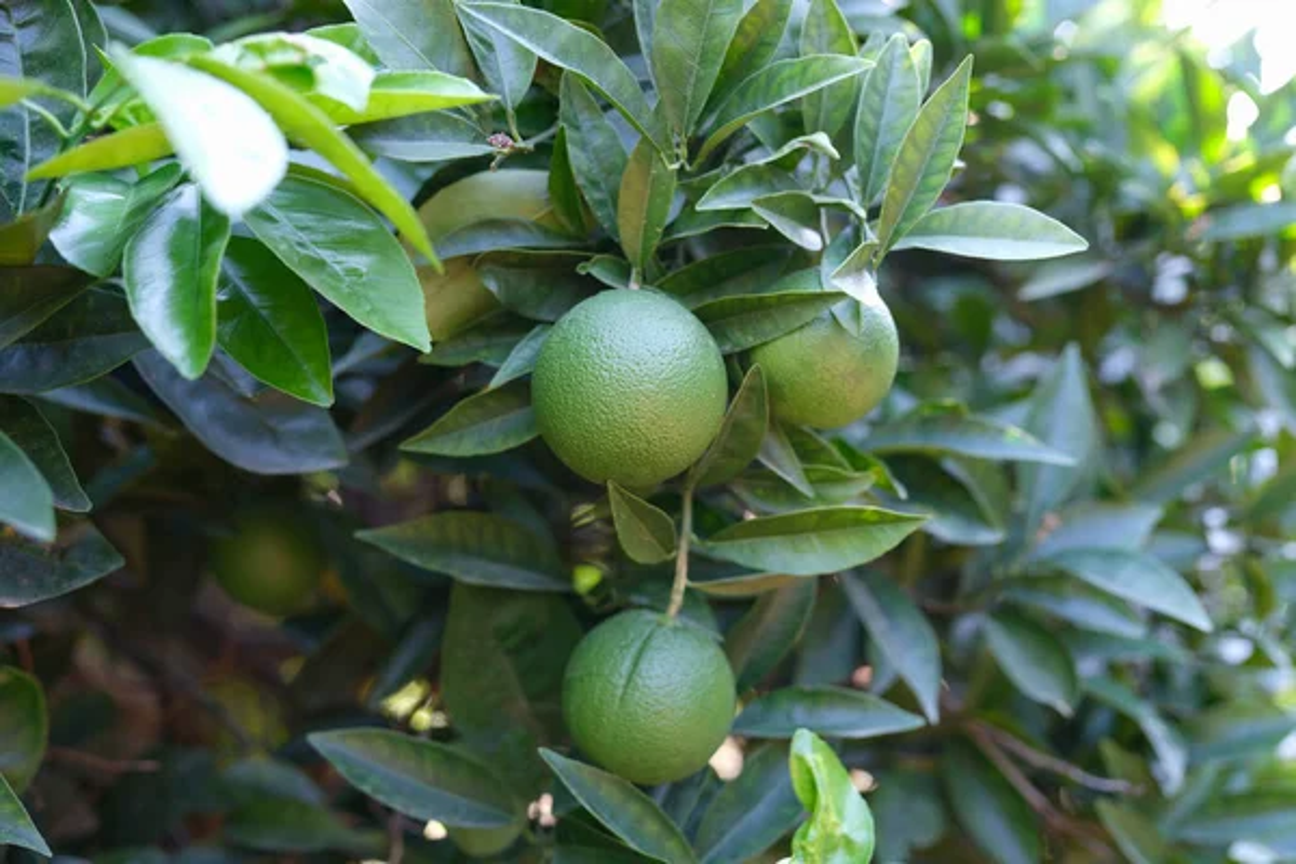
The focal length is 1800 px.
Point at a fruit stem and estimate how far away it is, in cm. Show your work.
Pixel: (681, 558)
Endpoints: (675, 616), (692, 484)
Size in the image = √((692 - 675)² + (616 - 484)²) = 133 px
Real size ≈ 5.0 cm
Distance = focal length × real size / size in the image = 1800 × 5.0 / 133 = 67.7 cm
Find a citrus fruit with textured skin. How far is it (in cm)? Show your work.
Pixel: (629, 387)
Endpoints: (621, 482), (638, 290)
Size in the image = √((638 - 621)² + (482 - 290)²) = 193 px
Real size ≈ 6.7 cm
Distance = focal length × real size / size in the image = 1800 × 6.7 / 193 = 62.5 cm
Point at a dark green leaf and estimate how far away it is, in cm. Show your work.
Pixel: (813, 541)
Endpoints: (705, 549), (921, 525)
Size in the image = √((921 - 705)² + (549 - 525)²) = 217 px
Real size ≈ 8.1 cm
Distance = focal length × real size / size in the image = 1800 × 8.1 / 217 = 67.2 cm
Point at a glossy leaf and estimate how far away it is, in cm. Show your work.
Pixel: (325, 145)
Endpoints: (199, 55), (435, 255)
Size in the image = √((435 - 199)² + (255 - 55)²) = 309 px
Real size ≈ 8.8 cm
Distance = focal length × real size / size in the image = 1800 × 8.8 / 309 = 51.3 cm
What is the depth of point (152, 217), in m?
0.593
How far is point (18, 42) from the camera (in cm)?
63.4
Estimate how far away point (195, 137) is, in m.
0.473
